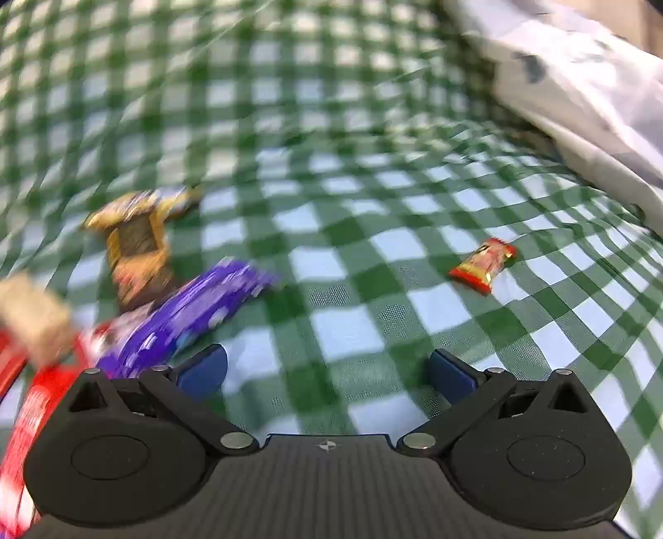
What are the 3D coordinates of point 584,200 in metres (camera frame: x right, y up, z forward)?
(0.333, 0.101, 0.293)

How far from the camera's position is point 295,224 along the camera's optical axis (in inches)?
8.98

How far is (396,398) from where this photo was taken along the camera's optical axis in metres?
0.123

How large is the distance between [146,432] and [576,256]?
304mm

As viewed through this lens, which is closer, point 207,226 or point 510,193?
point 207,226

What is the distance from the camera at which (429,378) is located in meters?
0.131

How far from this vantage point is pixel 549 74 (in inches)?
12.36

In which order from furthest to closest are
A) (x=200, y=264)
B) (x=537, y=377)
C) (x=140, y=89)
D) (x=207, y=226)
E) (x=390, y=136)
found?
1. (x=390, y=136)
2. (x=140, y=89)
3. (x=207, y=226)
4. (x=200, y=264)
5. (x=537, y=377)

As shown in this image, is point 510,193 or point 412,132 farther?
point 412,132

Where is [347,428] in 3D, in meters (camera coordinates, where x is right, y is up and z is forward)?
(0.007, -0.059, 0.112)

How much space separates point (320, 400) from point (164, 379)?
6.6 cm

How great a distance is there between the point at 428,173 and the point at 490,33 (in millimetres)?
336

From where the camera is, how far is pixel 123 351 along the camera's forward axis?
0.122m

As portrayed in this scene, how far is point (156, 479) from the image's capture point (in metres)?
0.040

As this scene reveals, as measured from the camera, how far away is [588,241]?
22.6 cm

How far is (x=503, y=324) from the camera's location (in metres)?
0.154

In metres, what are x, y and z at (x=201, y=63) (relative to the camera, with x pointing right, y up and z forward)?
(-0.157, 0.264, 0.291)

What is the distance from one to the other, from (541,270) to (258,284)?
0.652 feet

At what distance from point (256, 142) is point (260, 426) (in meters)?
0.318

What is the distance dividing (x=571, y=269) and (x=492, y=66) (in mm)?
464

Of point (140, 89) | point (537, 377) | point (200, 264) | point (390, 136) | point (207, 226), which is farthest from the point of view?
point (390, 136)

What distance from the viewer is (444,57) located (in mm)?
415

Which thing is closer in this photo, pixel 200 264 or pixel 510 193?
pixel 200 264
